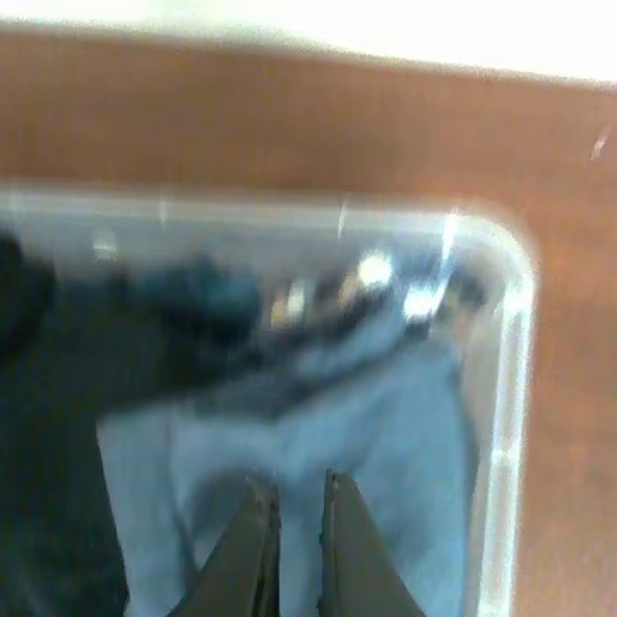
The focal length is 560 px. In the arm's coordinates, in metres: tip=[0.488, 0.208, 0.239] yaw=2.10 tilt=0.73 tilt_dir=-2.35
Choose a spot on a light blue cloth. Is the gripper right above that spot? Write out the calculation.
Light blue cloth: pixel (309, 436)
Spot straight below the gripper: (372, 475)
Gap right in the picture ≈ -0.015 m
Gap up in the picture ≈ 0.017 m
Picture right, in the arm's axes = (cos(yaw), sin(yaw)) = (cos(2.10), sin(2.10)) = (-0.505, 0.863)
Picture up, in the arm's axes = (-sin(yaw), cos(yaw)) = (-0.863, -0.505)
Move = gap right × picture right + gap up × picture up = -0.015 × (-0.505, 0.863) + 0.017 × (-0.863, -0.505) = (-0.007, -0.022) m
Goal = tip + move = (0.488, 0.208) + (-0.007, -0.022) = (0.481, 0.186) m
Distance to move = √((-0.007)² + (-0.022)²) = 0.023 m
Lined up (within 0.02 m)? 0.023 ≥ 0.02, so no
